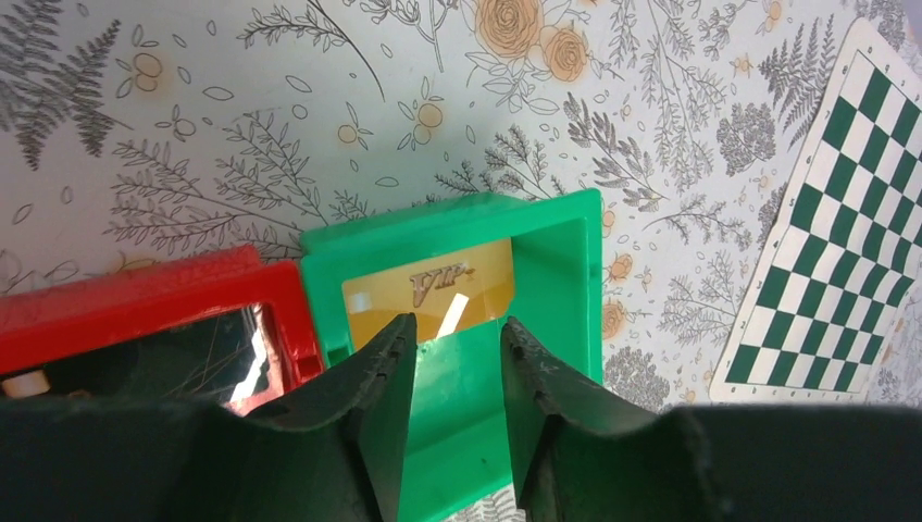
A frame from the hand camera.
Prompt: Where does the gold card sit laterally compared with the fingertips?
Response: left 0.003 meters

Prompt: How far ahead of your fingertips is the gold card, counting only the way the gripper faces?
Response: 0.054 meters

